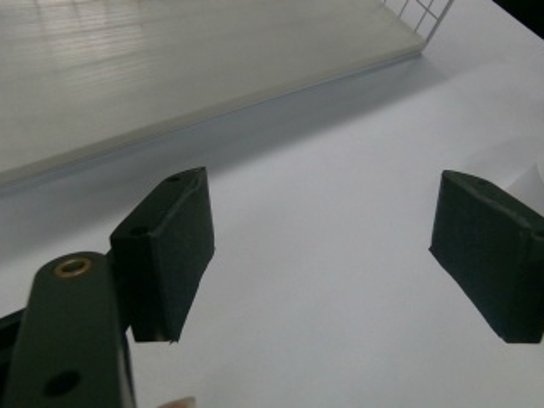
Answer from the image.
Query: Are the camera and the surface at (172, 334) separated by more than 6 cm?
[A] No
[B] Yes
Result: B
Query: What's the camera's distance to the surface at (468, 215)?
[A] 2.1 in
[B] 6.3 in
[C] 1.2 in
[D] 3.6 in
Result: D
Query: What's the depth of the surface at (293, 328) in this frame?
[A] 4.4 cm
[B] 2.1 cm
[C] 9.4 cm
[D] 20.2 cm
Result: D
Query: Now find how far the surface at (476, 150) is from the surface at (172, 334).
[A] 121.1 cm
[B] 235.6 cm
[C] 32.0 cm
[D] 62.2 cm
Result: C
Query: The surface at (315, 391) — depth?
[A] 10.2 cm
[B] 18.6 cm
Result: B
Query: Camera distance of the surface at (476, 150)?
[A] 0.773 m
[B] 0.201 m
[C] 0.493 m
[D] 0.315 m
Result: D
